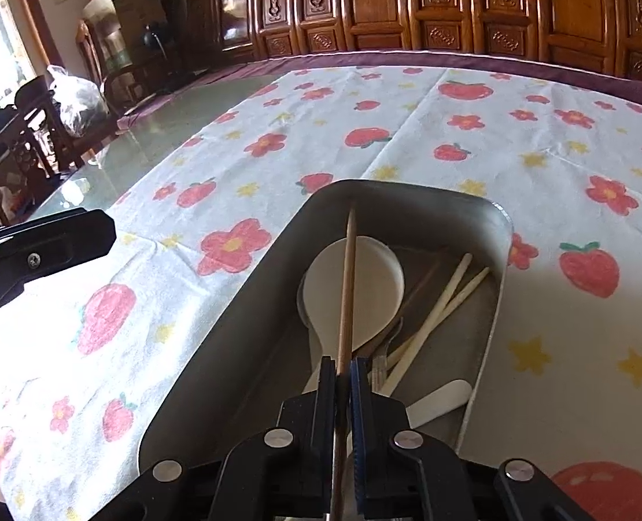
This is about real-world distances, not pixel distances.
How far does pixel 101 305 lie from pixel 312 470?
0.980ft

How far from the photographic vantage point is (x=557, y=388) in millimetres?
150

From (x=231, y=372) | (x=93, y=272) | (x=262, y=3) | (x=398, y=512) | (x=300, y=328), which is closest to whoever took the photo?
(x=398, y=512)

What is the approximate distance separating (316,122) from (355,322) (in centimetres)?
33.5

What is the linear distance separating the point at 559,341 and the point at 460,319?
6.3cm

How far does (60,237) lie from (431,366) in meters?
0.183

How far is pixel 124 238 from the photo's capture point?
1.180ft

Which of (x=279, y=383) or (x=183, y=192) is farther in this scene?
(x=183, y=192)

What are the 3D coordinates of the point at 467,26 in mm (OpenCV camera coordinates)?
(466, -786, 923)

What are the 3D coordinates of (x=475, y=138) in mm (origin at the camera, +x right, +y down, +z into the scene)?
(160, -131, 337)

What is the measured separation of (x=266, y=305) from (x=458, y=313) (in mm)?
112

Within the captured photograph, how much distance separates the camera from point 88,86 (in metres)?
1.393

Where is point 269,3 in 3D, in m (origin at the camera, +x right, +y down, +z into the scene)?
(-0.239, -1.125, 1.248)

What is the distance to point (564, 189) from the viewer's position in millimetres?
254

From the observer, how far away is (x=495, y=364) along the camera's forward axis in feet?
0.561

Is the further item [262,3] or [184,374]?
[262,3]

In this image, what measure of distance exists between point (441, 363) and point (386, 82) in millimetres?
475

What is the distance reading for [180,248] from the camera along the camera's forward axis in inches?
12.34

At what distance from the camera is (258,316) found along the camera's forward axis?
193 millimetres

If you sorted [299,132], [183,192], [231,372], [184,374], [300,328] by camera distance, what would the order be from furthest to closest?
[299,132]
[183,192]
[300,328]
[231,372]
[184,374]

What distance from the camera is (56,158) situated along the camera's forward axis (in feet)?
3.745

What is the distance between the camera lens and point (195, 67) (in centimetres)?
163.8

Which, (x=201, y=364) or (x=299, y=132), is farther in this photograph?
(x=299, y=132)
